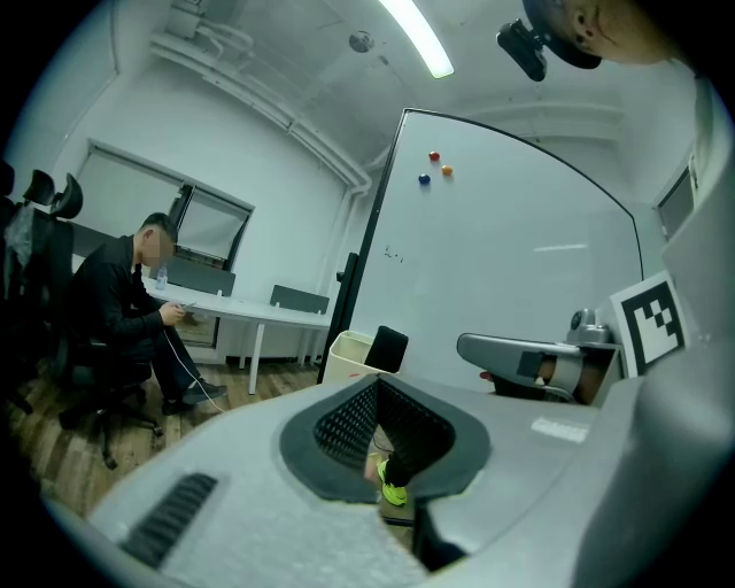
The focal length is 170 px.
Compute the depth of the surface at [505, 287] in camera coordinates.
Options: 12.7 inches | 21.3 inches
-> 12.7 inches
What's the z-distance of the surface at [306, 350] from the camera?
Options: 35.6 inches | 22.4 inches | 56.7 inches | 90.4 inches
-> 90.4 inches
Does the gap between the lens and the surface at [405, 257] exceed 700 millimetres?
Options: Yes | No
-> No
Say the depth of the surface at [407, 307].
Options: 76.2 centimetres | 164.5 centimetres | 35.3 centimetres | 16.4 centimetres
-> 35.3 centimetres
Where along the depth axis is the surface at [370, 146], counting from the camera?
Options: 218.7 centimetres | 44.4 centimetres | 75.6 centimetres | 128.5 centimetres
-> 218.7 centimetres
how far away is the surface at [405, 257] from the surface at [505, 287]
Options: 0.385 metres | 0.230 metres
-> 0.230 metres
